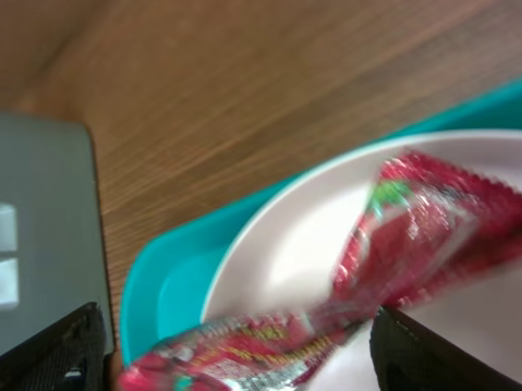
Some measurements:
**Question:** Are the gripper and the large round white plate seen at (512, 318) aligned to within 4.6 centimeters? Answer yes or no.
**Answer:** no

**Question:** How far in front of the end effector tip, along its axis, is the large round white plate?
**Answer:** Looks like 1 centimeter.

